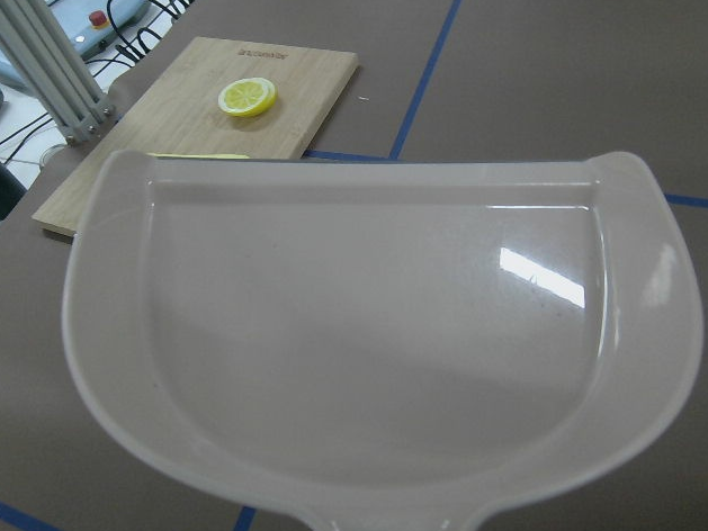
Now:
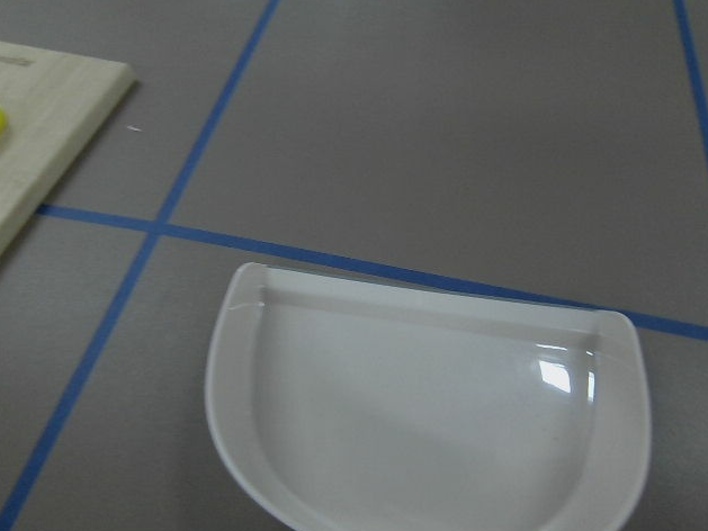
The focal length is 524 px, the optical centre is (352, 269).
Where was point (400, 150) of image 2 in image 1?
[539, 62]
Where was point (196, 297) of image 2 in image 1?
hidden
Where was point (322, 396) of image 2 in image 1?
hidden
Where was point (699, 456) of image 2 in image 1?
out of view
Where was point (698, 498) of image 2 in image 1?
out of view
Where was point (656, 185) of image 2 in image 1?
out of view
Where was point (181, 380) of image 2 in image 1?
hidden
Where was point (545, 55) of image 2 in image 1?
out of view
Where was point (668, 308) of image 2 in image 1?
out of view
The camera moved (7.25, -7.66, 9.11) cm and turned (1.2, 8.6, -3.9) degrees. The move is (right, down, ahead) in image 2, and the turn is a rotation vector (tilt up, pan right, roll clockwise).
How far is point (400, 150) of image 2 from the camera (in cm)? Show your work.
Same point in image 1: (539, 62)
Lens distortion: small
With the camera's turn undone = (539, 62) rotated by (-1.2, -8.6, 3.9) degrees = (466, 93)
Parallax in x = 466 - 400 = 66 px
Pixels from centre = 466 - 352 = 114 px
Depth = (focal length * move right - pixels from centre * move ahead) / parallax = (524 * 7.25 - 114 * 9.11) / 66 = (3799 - 1038.54) / 66 = 2760.46 / 66 = 41.8 cm
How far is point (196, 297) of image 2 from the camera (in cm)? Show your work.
Same point in image 1: hidden, so can't triangulate
Depth: about 34.8 cm
